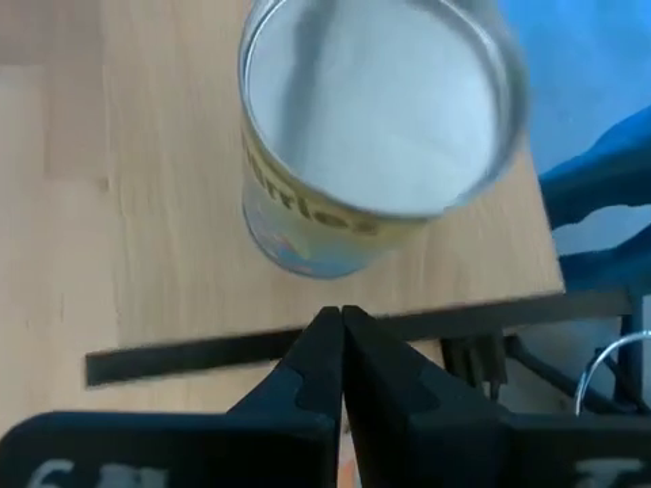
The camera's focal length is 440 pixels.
Camera distance of point 231,243 in millimeters?
183 millimetres
Of point 395,172 and the thin black strip at 198,358, which lies nearer to the camera?
Point 395,172
Which is further off, point 634,99 or point 358,134?
Point 634,99
Estimate the distance that separates point 231,243 and the thin black strip at 198,358. (in millimeters)
57 millimetres
Which is nearer to the camera, would you say: point 457,102 or point 431,457?
Point 431,457
Depth of point 555,259 from the viewer in millimeters?
211 millimetres
what's the real distance point 634,99 to point 555,259
(in millimeters)
1601 millimetres
